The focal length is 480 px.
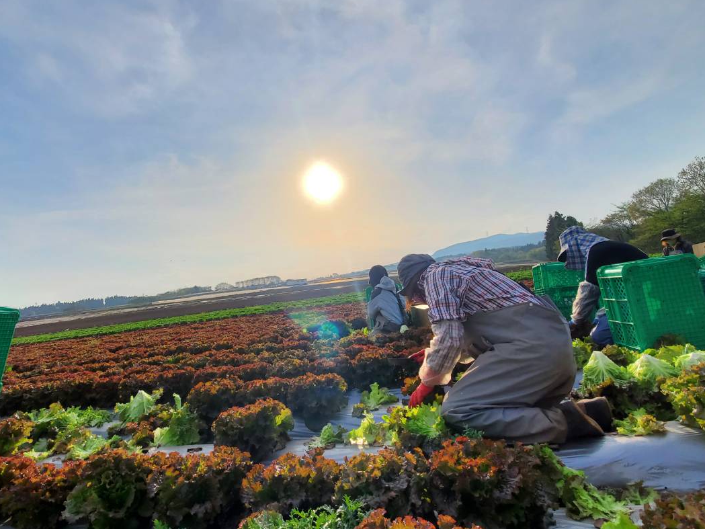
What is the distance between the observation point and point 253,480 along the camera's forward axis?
3019mm

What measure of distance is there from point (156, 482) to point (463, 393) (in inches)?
90.3

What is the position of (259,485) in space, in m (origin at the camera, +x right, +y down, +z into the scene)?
(-0.58, 1.36, 2.96)

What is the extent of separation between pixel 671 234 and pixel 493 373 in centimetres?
779

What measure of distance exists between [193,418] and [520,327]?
146 inches

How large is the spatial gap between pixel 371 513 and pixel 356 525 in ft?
1.14

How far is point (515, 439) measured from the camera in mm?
3653

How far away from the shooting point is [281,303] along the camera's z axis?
3755 centimetres

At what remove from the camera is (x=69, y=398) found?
8.09 m

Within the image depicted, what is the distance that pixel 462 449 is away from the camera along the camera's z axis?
305 centimetres

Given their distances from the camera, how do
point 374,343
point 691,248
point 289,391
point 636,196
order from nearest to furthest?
point 289,391
point 374,343
point 691,248
point 636,196

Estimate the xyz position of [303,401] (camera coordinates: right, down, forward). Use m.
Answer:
(-0.58, 1.58, 5.52)

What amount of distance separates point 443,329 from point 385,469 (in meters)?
1.21

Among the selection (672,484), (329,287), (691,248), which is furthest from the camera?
(329,287)

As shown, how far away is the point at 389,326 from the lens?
985 cm

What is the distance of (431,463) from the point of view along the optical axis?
9.61 feet

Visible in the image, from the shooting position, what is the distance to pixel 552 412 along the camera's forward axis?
376cm

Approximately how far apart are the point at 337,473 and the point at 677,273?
15.0ft

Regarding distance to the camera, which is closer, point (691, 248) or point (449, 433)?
point (449, 433)

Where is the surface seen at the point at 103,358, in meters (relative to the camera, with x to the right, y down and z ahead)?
(-6.89, 2.60, 12.78)

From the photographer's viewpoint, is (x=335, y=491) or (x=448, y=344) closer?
(x=335, y=491)

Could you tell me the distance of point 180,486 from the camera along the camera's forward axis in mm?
3078
